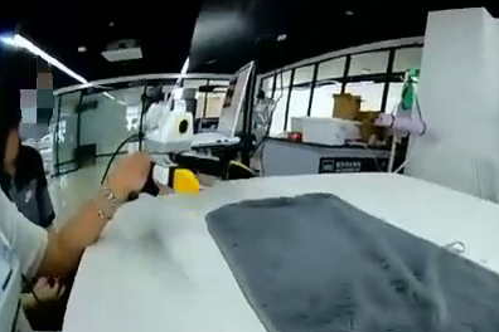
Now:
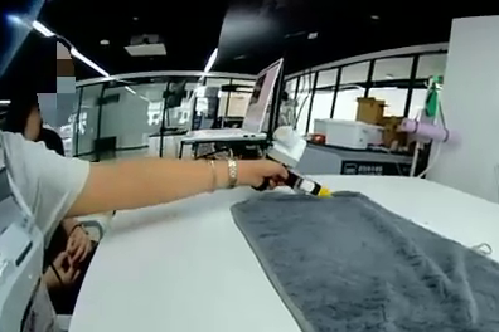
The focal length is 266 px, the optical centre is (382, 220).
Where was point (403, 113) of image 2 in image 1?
[380, 108]
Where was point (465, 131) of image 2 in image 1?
[443, 124]
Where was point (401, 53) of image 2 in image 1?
[377, 47]
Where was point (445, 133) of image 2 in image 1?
[422, 127]
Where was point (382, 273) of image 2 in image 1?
[353, 278]
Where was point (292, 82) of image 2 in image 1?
[269, 80]
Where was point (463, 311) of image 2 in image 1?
[432, 315]
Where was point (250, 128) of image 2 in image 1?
[224, 132]
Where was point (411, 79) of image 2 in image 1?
[387, 73]
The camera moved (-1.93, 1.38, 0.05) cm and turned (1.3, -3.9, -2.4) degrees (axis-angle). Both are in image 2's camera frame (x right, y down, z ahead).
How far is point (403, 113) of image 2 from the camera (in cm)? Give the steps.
In image 1: (380, 108)
Lens distortion: too large to triangulate
Estimated depth ≈ 421.8 cm
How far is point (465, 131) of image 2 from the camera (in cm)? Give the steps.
In image 1: (443, 124)
Lens distortion: too large to triangulate
Estimated depth ≈ 282.4 cm
